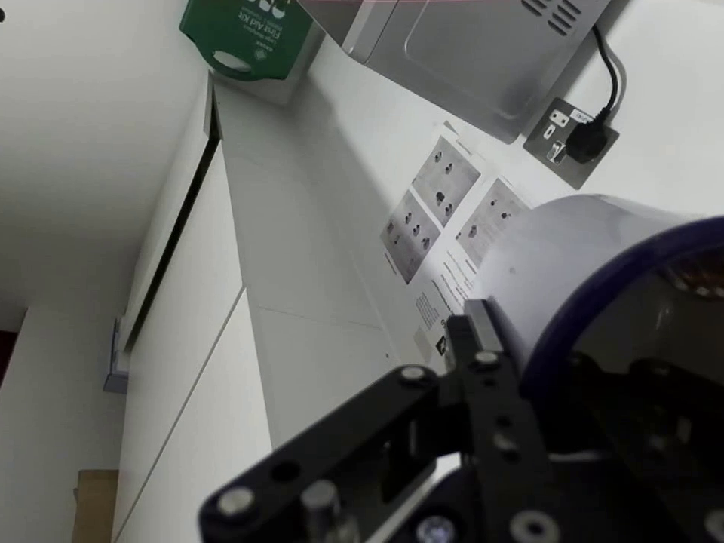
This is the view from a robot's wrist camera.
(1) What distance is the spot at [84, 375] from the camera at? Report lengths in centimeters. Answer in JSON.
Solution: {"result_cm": 150.2}
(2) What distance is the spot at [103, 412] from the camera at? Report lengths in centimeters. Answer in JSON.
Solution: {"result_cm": 143.7}
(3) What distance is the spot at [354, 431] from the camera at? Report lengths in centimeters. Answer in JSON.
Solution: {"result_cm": 10.2}
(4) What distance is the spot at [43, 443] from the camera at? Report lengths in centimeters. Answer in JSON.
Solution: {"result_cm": 132.5}
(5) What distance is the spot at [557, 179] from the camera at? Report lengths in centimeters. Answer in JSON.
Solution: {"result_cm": 65.7}
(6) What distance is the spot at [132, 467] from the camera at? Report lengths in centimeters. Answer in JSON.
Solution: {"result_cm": 108.0}
